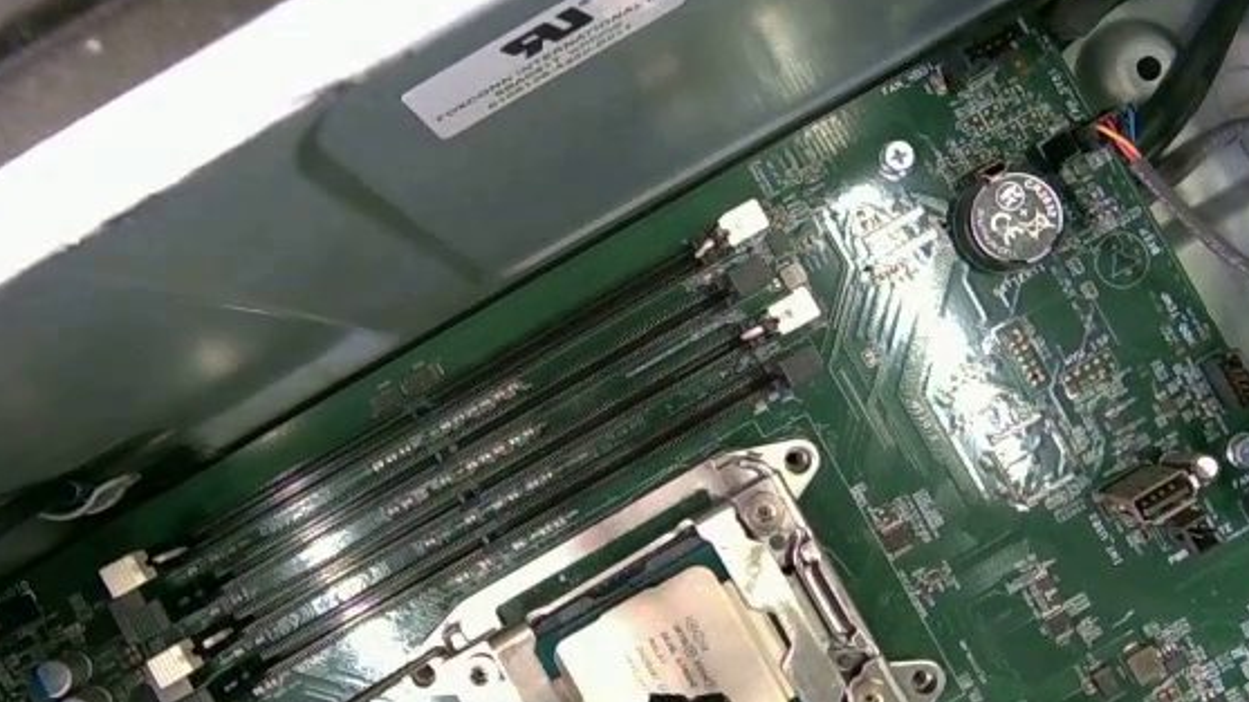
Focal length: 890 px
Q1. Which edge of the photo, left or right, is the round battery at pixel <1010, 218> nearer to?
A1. Right

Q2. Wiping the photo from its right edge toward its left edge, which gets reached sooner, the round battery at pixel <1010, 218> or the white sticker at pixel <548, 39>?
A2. The round battery

